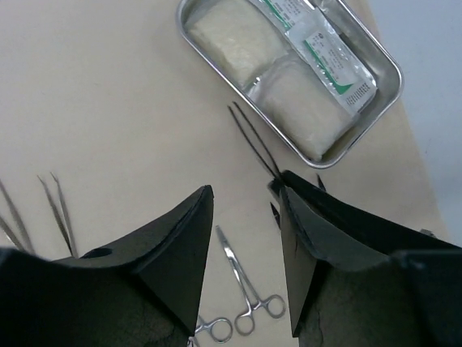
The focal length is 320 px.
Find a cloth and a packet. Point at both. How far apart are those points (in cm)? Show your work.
Cloth: pixel (112, 107), depth ≈ 35.5 cm
Packet: pixel (312, 36), depth ≈ 38.0 cm
Offset in the image plane ≈ 24.4 cm
Depth offset = 38.0 − 35.5 = 2.5 cm
Distance = √(offset in the image plane² + depth offset²) = √(24.4² + 2.5²) = 24.5 cm
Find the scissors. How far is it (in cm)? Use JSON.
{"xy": [240, 274], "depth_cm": 38.8}
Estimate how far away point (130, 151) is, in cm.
36.0
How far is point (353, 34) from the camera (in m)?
0.383
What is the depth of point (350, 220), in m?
0.151
